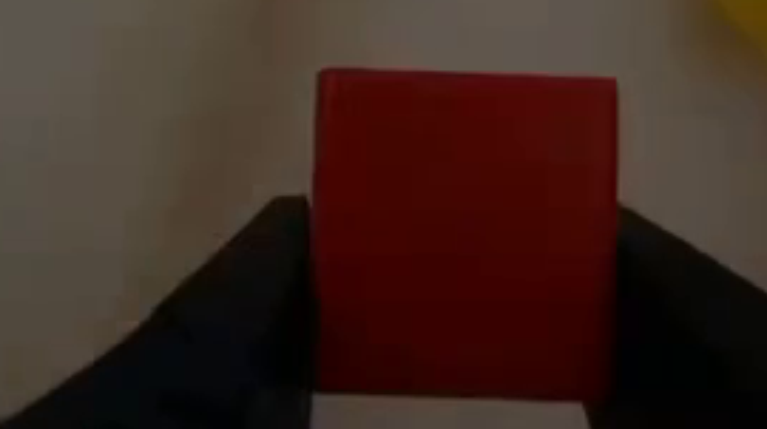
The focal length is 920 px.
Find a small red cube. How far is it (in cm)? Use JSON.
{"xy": [467, 231], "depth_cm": 8.6}
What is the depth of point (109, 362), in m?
0.067
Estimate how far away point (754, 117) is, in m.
0.198
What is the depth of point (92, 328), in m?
0.162
